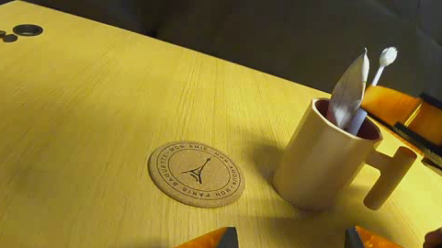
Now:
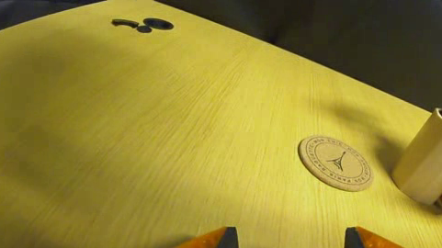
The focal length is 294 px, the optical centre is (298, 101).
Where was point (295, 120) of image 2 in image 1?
[154, 125]
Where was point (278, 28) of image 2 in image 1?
[158, 20]
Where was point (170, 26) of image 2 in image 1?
[40, 30]
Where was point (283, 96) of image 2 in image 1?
[146, 98]
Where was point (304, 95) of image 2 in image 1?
[173, 94]
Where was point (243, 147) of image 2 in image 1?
[82, 164]
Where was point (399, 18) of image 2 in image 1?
out of view
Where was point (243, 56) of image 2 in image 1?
[112, 55]
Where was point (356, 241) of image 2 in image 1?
on the gripper
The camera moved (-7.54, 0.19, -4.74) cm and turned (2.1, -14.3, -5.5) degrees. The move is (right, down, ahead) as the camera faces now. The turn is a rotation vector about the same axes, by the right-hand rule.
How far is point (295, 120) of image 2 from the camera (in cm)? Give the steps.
In image 1: (154, 125)
Lens distortion: too large to triangulate
Estimated depth: about 35.2 cm
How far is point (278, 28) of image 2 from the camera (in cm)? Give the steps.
In image 1: (158, 20)
Lens distortion: too large to triangulate
Estimated depth: about 55.7 cm
